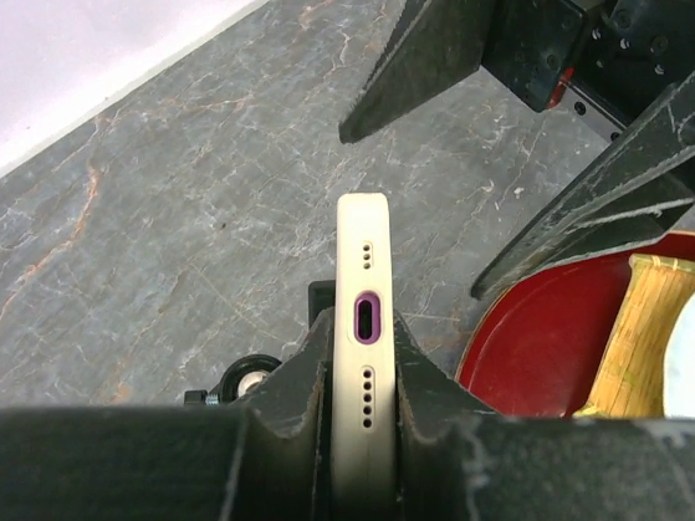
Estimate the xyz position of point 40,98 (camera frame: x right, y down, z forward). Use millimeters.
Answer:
(-300, -158, 485)

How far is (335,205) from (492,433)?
1.246ft

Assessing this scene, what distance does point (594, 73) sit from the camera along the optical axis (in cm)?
18.7

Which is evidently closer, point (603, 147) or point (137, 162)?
point (603, 147)

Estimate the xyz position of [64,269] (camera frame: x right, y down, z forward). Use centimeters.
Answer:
(-24.3, 0.7, 42.6)

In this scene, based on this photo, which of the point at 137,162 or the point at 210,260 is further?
the point at 137,162

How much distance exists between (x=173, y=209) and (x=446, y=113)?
25.9 cm

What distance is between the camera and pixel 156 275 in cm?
41.0

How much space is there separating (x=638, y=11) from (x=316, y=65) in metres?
0.37

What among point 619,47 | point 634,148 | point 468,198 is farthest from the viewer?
point 468,198

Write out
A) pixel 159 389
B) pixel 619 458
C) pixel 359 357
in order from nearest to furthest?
pixel 619 458 → pixel 359 357 → pixel 159 389

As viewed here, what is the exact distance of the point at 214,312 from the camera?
389mm

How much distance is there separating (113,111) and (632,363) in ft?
1.66

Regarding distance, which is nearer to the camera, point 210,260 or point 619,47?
point 619,47

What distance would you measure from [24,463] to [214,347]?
1.172 ft

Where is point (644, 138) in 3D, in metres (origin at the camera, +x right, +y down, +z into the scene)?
(0.083, -0.034, 0.132)

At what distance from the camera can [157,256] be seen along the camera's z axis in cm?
41.7

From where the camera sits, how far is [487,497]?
3.7cm

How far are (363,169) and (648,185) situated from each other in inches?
11.28

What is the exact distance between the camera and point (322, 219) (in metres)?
0.41

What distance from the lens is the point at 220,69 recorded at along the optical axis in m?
0.50

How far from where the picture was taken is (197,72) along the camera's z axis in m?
0.50

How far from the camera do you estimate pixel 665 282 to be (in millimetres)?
314
